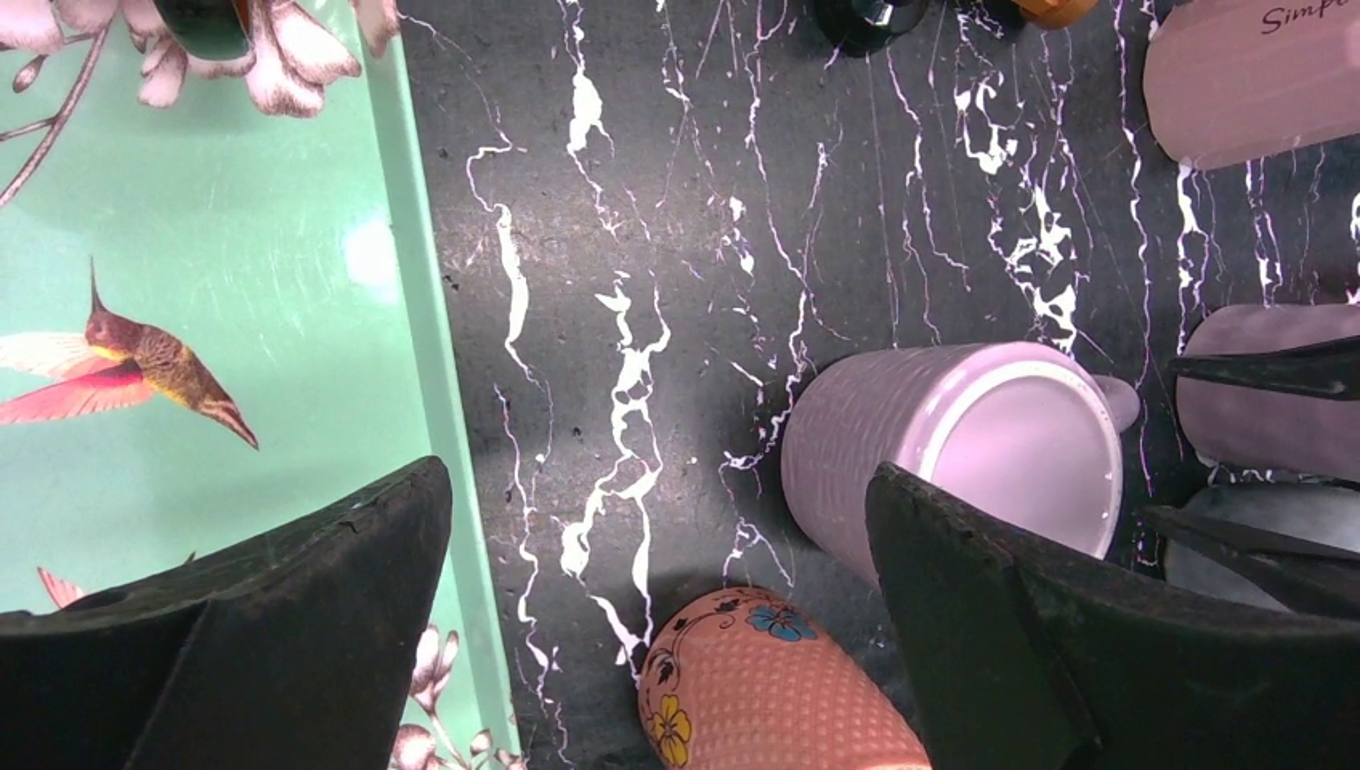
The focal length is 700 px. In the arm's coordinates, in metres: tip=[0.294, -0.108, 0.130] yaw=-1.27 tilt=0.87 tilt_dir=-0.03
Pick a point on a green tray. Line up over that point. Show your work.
Green tray: pixel (242, 217)
Where the gripper would land: (550, 419)
Gap right in the picture ≈ -0.096 m
Gap up in the picture ≈ 0.068 m
Picture right, in the arm's axes = (cos(yaw), sin(yaw)) = (cos(-1.27), sin(-1.27)) = (0.296, -0.955)
Picture up, in the arm's axes = (-sin(yaw), cos(yaw)) = (0.955, 0.296)
Move = gap right × picture right + gap up × picture up = -0.096 × (0.296, -0.955) + 0.068 × (0.955, 0.296) = (0.037, 0.112) m
Goal = tip + move = (0.294, -0.108) + (0.037, 0.112) = (0.331, 0.004) m
Length of the move = √(0.037² + 0.112²) = 0.118 m
Lined up to begin with (within 0.02 m)? 0.118 ≥ 0.02, so no
